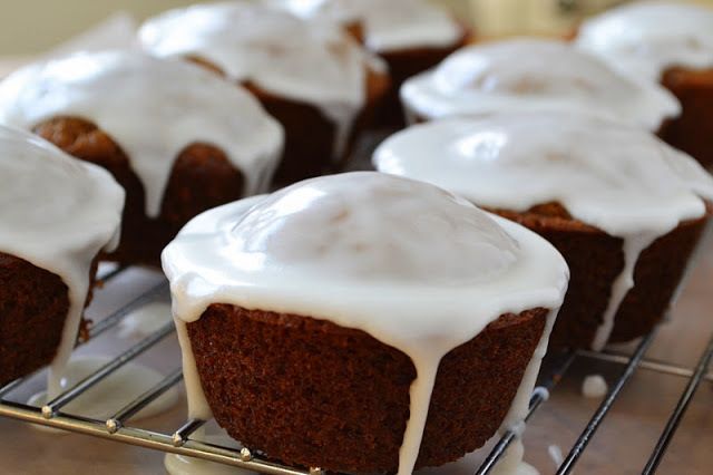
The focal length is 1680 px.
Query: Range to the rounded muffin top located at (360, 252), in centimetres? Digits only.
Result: 31.1
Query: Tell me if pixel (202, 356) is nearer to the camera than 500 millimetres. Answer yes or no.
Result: yes
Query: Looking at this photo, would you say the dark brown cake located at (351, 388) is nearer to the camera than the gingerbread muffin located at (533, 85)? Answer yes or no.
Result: yes
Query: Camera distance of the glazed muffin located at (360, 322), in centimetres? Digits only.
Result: 30.0
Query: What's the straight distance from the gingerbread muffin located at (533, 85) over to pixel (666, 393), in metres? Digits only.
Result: 0.120
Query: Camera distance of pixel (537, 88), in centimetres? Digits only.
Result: 47.3
